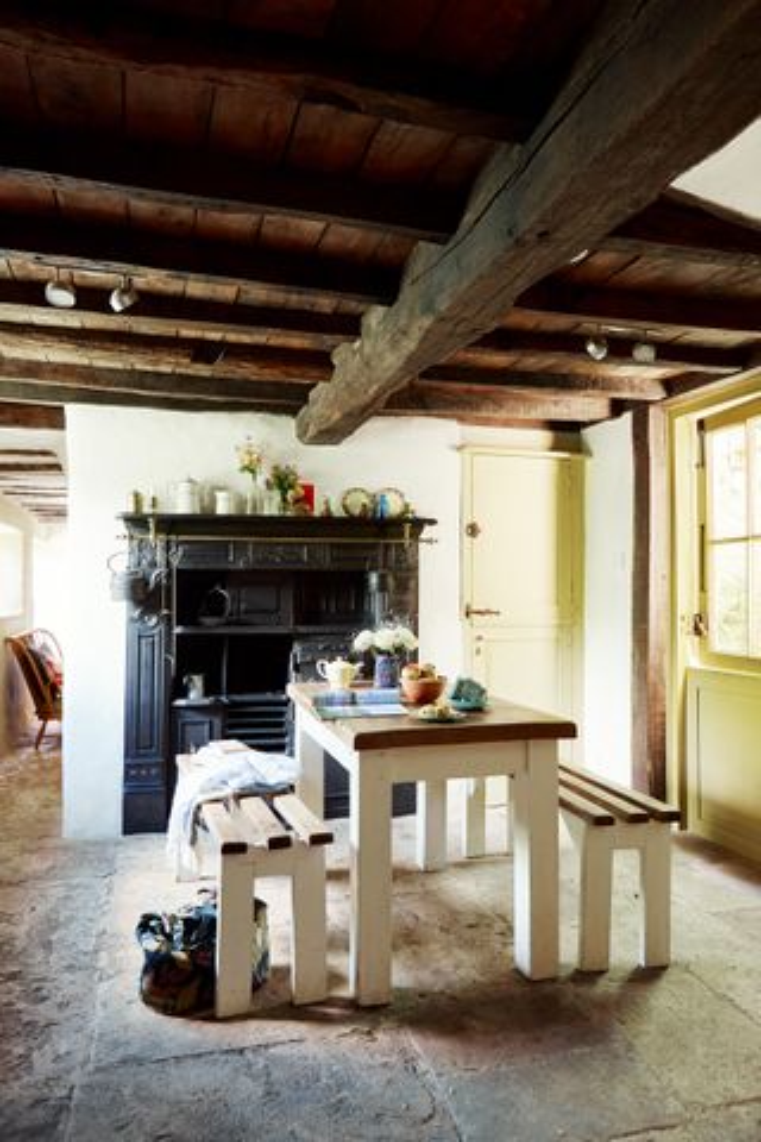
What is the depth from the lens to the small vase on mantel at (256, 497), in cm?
455.9
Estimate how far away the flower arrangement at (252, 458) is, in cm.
449.6
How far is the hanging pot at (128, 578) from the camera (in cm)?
418.8
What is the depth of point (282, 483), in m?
4.492
